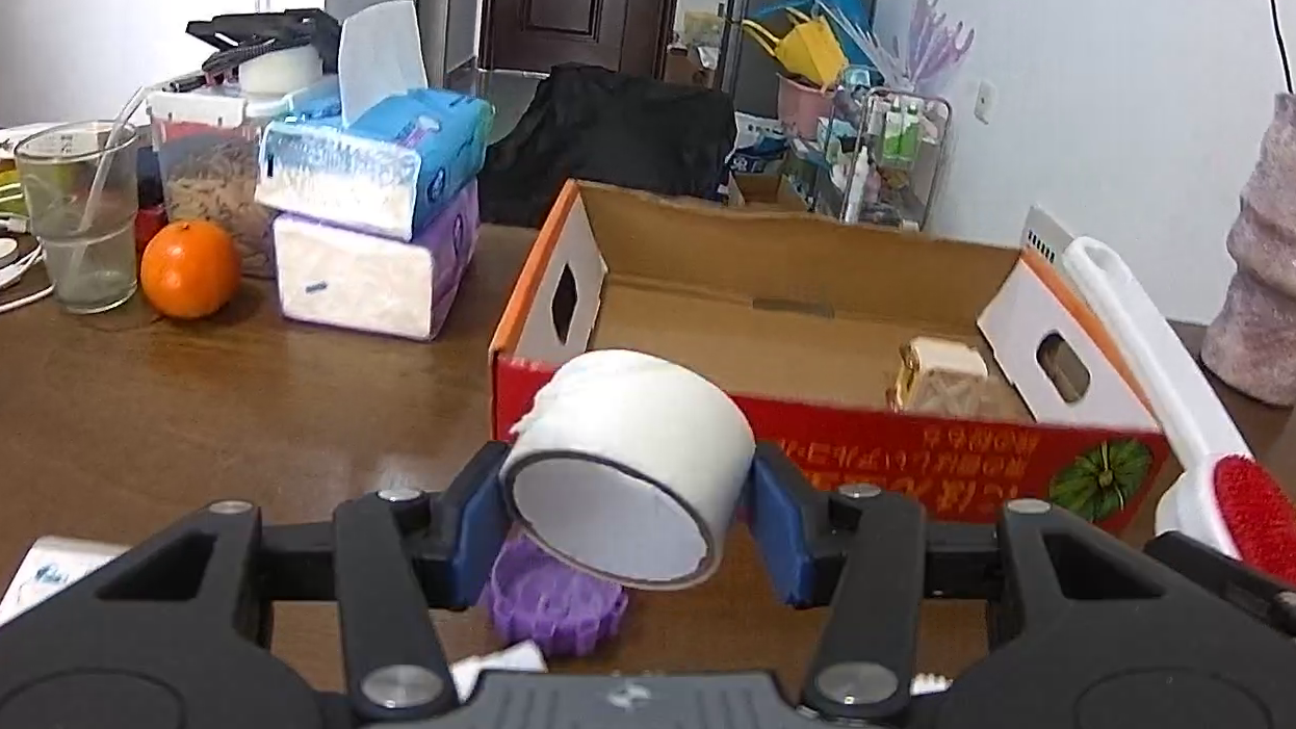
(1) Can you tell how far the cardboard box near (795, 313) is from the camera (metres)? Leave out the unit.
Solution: 0.516
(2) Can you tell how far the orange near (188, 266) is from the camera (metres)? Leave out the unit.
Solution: 0.393
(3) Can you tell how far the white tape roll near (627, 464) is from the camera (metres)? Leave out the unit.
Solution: 0.118
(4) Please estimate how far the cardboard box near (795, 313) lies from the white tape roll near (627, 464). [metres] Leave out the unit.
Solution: 0.412
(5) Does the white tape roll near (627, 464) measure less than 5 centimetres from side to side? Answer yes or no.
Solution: yes
